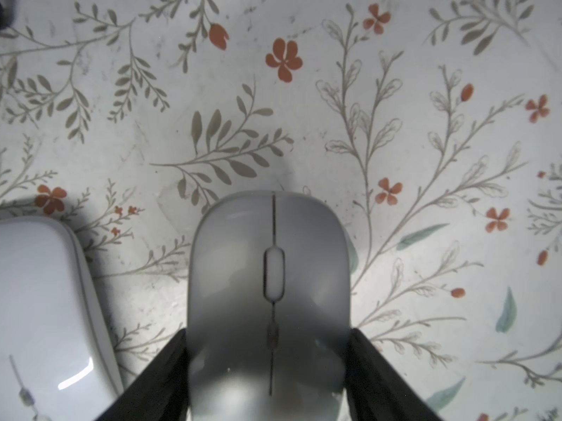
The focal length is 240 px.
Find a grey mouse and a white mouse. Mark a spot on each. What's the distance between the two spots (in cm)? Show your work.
Grey mouse: at (268, 328), depth: about 7.7 cm
White mouse: at (27, 328), depth: about 10.1 cm
Difference in the image plane: about 10.4 cm
Depth difference = 10.1 - 7.7 = 2.4 cm
Straight-line distance = sqrt(difference in the image plane^2 + depth difference^2) = sqrt(10.4^2 + 2.4^2) = 10.7 cm
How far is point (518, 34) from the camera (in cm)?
11.9
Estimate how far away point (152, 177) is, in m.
0.116
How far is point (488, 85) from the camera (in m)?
0.121
